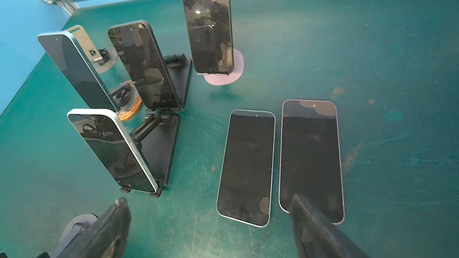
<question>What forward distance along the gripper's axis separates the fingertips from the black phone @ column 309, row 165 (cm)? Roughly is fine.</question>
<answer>12</answer>
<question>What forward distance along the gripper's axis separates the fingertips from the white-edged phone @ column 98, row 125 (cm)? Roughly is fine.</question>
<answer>12</answer>
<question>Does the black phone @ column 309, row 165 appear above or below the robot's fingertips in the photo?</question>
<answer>above</answer>
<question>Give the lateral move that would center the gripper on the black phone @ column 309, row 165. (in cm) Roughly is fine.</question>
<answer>right: 14</answer>
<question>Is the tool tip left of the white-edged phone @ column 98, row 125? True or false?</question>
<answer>false</answer>
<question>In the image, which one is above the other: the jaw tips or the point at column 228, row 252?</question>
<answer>the jaw tips</answer>
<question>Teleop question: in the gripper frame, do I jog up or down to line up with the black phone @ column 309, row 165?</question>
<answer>down</answer>
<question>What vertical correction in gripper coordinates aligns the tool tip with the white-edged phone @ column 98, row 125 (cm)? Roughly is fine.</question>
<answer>down: 3</answer>
